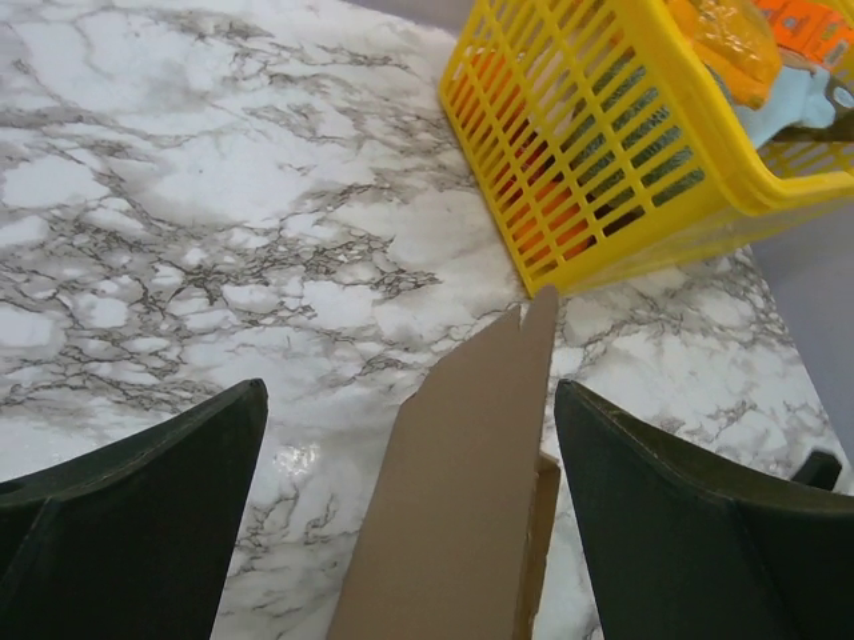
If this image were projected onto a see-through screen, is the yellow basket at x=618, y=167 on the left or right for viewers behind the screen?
left

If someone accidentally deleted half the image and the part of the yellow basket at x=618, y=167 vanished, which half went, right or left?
right

